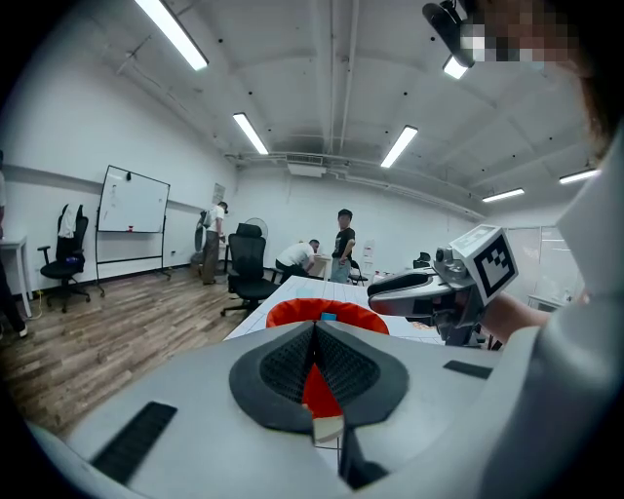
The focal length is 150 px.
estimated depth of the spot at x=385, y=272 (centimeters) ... 380
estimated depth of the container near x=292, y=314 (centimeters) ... 25
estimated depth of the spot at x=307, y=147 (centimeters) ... 337
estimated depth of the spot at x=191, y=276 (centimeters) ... 246
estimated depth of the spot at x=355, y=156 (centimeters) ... 357
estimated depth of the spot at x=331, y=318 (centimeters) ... 27
